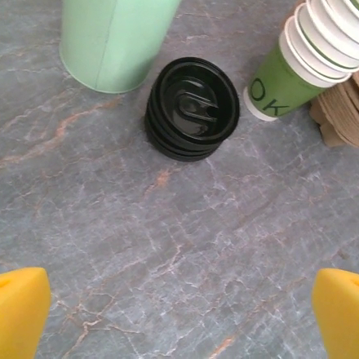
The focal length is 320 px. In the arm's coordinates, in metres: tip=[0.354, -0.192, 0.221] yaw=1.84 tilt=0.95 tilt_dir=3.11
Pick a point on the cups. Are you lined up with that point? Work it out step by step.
Cups: at (327, 41)
Going straight down, the gripper lands at: (88, 302)
Gap right in the picture ≈ 0.172 m
Gap up in the picture ≈ 0.218 m
Picture right, in the arm's axes = (cos(yaw), sin(yaw)) = (cos(1.84), sin(1.84)) = (-0.266, 0.964)
Picture up, in the arm's axes = (-sin(yaw), cos(yaw)) = (-0.964, -0.266)
Move = gap right × picture right + gap up × picture up = 0.172 × (-0.266, 0.964) + 0.218 × (-0.964, -0.266) = (-0.256, 0.108) m
Goal = tip + move = (0.354, -0.192) + (-0.256, 0.108) = (0.098, -0.084) m
Length of the move = √((-0.256)² + 0.108²) = 0.278 m
Lined up (within 0.02 m)? 0.278 ≥ 0.02, so no
